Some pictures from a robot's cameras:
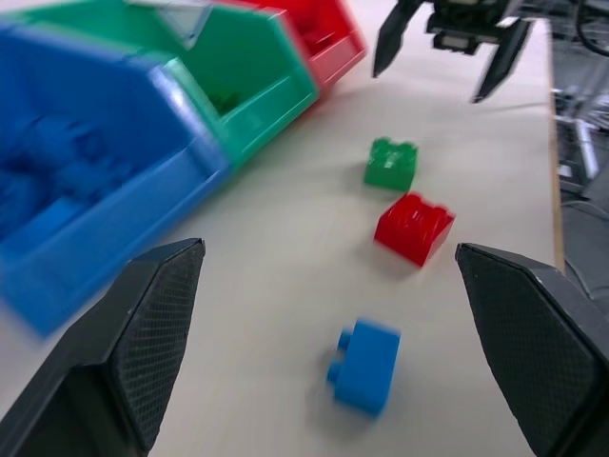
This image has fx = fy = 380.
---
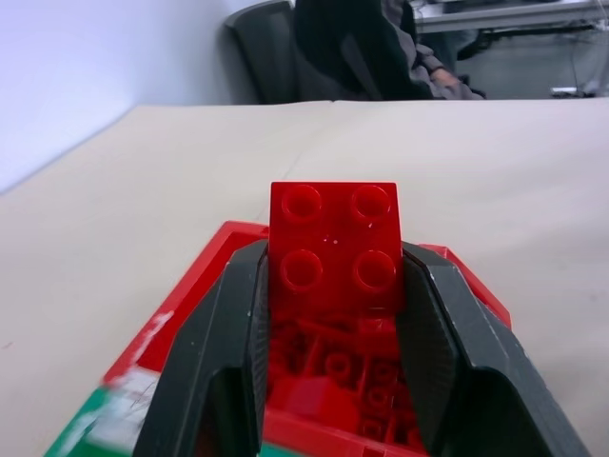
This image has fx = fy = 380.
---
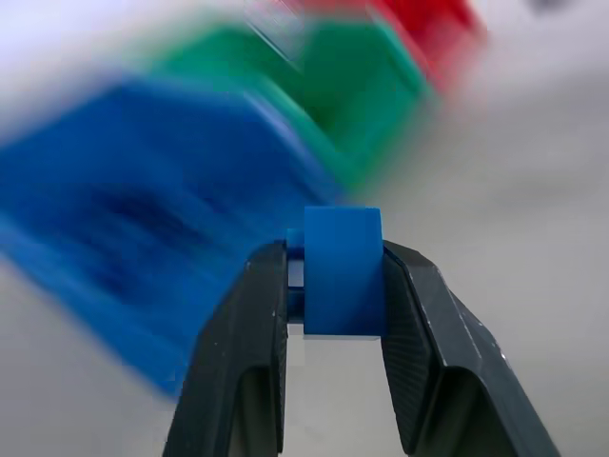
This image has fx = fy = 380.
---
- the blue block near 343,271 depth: 8.4cm
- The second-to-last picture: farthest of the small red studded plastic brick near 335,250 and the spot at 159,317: The spot at 159,317
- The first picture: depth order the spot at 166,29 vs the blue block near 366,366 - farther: The spot at 166,29
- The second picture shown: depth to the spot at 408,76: 82.4cm
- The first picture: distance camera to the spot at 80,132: 23.5cm
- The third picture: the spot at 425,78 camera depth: 26.4cm
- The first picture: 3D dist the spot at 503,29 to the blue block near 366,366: 29.9cm
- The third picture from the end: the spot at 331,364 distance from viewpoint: 15.5cm
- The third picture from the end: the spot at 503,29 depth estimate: 30.2cm
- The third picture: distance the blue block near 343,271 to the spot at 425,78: 22.8cm
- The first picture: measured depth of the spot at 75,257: 15.1cm
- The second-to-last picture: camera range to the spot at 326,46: 87.0cm
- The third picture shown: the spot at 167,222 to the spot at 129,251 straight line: 2.8cm
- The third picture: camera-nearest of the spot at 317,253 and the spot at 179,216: The spot at 317,253
